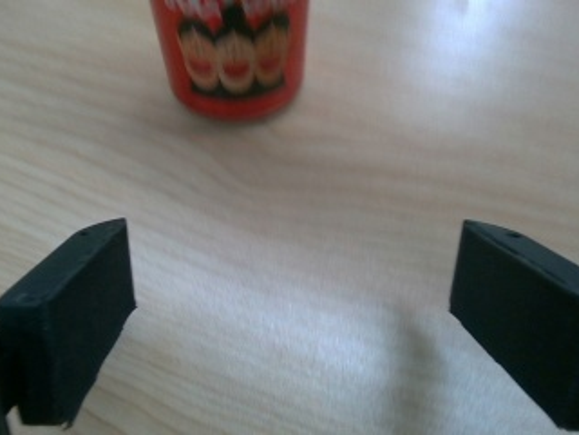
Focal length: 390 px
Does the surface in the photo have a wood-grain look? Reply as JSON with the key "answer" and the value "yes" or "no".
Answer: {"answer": "yes"}
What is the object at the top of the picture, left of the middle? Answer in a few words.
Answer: A red can
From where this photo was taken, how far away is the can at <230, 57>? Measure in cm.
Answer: 13.1 cm
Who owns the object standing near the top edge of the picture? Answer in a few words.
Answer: Can't tell from the photo
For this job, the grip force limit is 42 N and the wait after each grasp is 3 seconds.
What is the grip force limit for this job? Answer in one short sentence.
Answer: The grip force limit is 42 N.
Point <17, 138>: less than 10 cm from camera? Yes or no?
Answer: no
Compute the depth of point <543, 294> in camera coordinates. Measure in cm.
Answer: 7.1 cm
